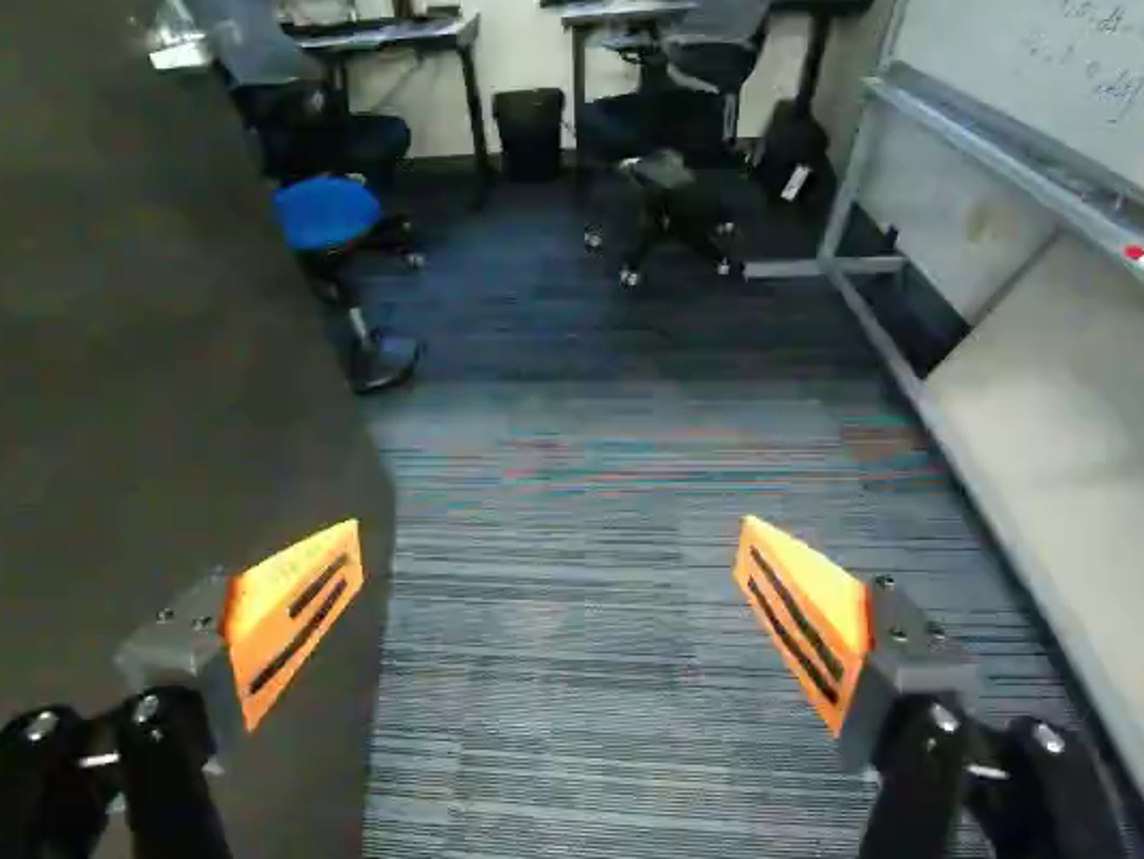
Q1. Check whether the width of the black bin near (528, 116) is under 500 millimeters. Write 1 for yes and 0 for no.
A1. 1

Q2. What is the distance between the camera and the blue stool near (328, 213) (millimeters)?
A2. 1303 millimeters

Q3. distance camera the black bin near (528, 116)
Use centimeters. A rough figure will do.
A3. 261 centimeters

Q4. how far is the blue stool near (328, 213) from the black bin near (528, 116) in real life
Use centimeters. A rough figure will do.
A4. 172 centimeters

